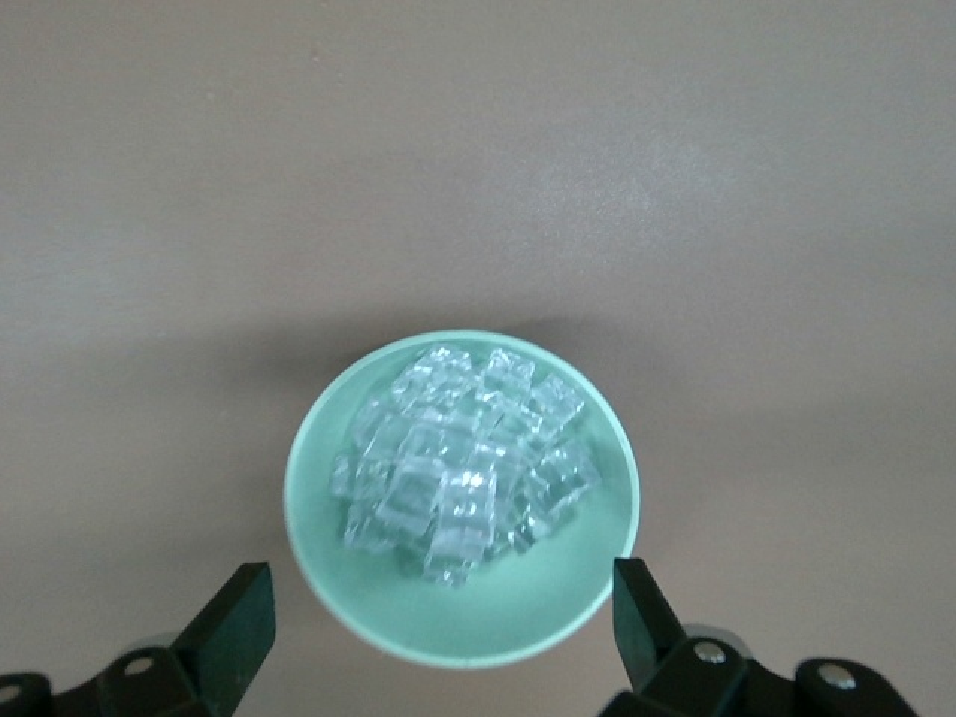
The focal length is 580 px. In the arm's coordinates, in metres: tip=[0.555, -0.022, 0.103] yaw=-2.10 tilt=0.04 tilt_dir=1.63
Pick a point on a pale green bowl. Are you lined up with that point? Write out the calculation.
Pale green bowl: at (448, 637)
Spot straight below the gripper: (462, 465)
Error right in the picture ≈ -0.006 m
Error up in the picture ≈ -0.069 m
Picture right, in the arm's axes = (cos(yaw), sin(yaw)) = (cos(-2.10), sin(-2.10)) = (-0.505, -0.863)
Picture up, in the arm's axes = (-sin(yaw), cos(yaw)) = (0.863, -0.505)
Move = error right × picture right + error up × picture up = -0.006 × (-0.505, -0.863) + (-0.069) × (0.863, -0.505) = (-0.057, 0.040) m
Target = tip + move = (0.555, -0.022) + (-0.057, 0.040) = (0.498, 0.018) m
Distance to move = √((-0.057)² + 0.040²) = 0.070 m
Lined up (within 0.02 m)? 0.070 ≥ 0.02, so no
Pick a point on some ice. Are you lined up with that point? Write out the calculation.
Ice: at (457, 463)
Spot straight below the gripper: (462, 465)
Error right in the picture ≈ -0.001 m
Error up in the picture ≈ 0.000 m
Picture right, in the arm's axes = (cos(yaw), sin(yaw)) = (cos(-2.10), sin(-2.10)) = (-0.505, -0.863)
Picture up, in the arm's axes = (-sin(yaw), cos(yaw)) = (0.863, -0.505)
Move = error right × picture right + error up × picture up = -0.001 × (-0.505, -0.863) + 0.000 × (0.863, -0.505) = (0.001, 0.001) m
Target = tip + move = (0.555, -0.022) + (0.001, 0.001) = (0.556, -0.021) m
Distance to move = √(0.001² + 0.001²) = 0.001 m
Lined up (within 0.02 m)? 0.001 < 0.02, so yes
